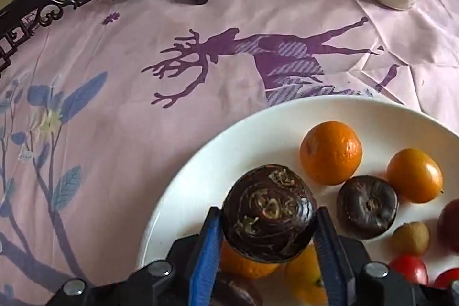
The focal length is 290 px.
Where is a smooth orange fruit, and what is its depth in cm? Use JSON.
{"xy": [414, 175], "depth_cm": 16.8}
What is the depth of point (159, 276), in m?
0.074
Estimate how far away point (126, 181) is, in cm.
20.1
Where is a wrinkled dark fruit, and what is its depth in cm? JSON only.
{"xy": [367, 205], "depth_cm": 16.6}
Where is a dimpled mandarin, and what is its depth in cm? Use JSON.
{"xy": [330, 152], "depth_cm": 17.3}
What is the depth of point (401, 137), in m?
0.199
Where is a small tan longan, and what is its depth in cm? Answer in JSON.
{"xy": [410, 238], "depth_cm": 15.5}
